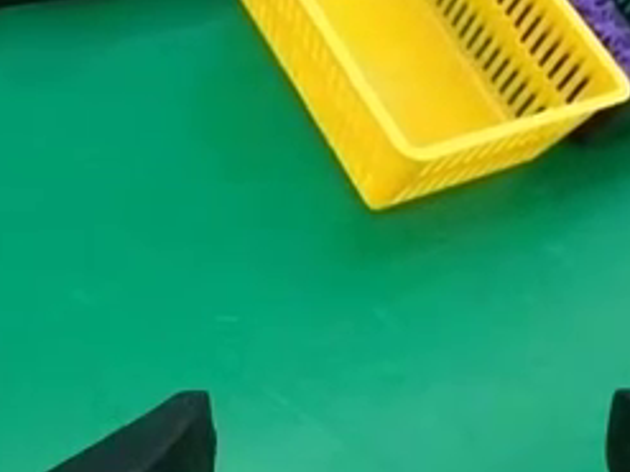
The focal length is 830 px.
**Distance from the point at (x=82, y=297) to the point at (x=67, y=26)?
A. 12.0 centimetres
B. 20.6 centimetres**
A.

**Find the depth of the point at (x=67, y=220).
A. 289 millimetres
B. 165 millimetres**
A.

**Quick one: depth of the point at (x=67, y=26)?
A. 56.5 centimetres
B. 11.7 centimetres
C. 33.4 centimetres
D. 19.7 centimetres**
C.

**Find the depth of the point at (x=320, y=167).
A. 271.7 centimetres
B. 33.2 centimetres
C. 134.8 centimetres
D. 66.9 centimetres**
B.

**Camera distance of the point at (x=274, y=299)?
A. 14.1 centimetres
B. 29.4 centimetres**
B.

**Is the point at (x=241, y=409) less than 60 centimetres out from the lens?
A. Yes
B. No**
A.

